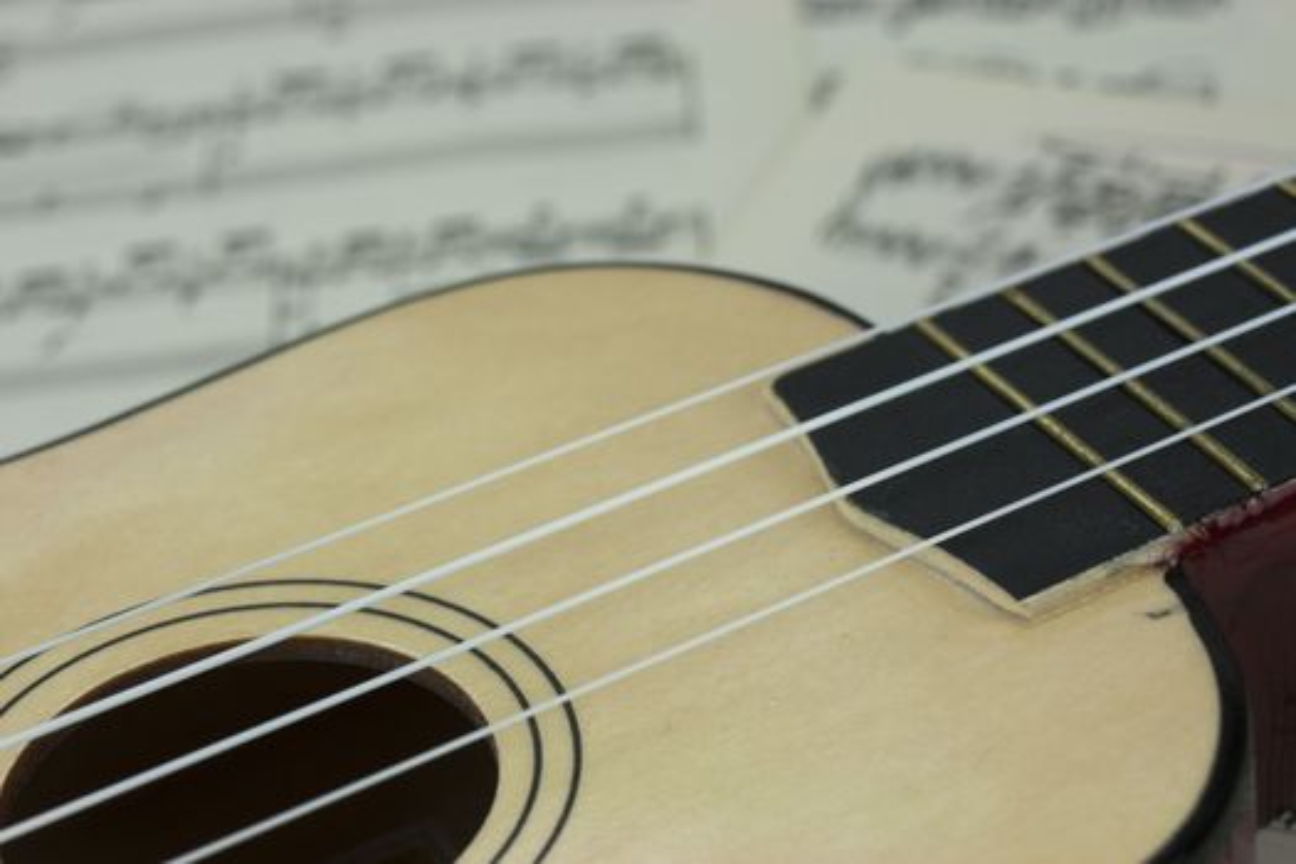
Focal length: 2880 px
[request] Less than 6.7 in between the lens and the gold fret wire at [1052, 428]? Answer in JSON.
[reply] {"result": false}
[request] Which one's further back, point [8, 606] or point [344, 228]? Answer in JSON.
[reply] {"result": "point [344, 228]"}
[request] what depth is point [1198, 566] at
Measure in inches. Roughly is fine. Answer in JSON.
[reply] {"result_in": 13}
